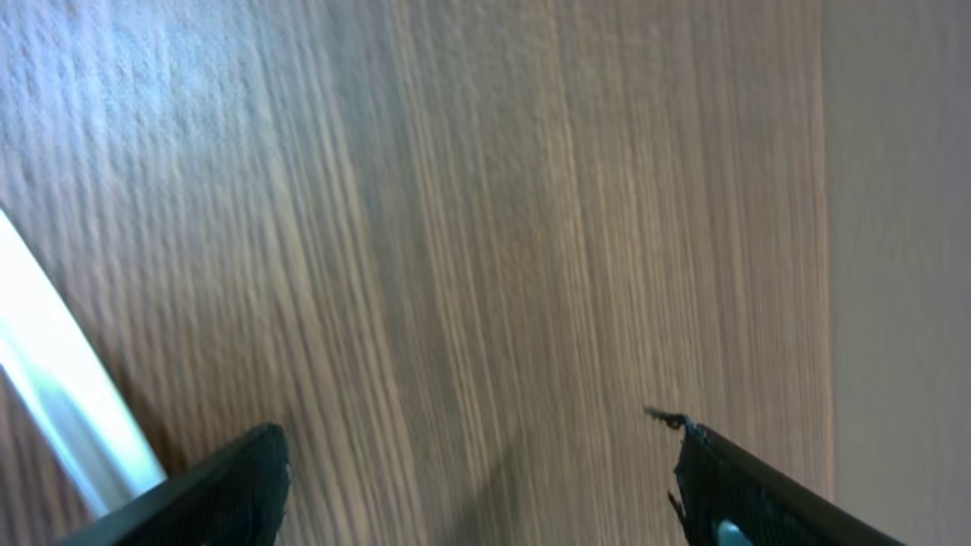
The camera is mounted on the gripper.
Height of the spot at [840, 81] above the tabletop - 0.6 inches
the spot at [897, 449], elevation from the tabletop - 1.3 inches
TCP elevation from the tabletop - 1.4 inches
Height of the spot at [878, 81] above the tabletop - 1.3 inches
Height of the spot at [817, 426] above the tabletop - 0.0 inches
